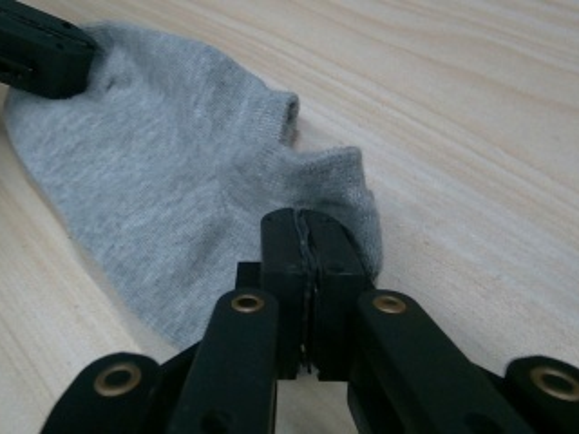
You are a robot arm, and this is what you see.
Tell me the distance between the camera and point (151, 221). [millimeters] Answer: about 115mm
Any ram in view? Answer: no
Where in the image do you see the sock, and how far from the camera (in millimeters)? Answer: (152, 172), 129mm
What depth does the camera see point (572, 94) at (millimeters)? Answer: about 139mm
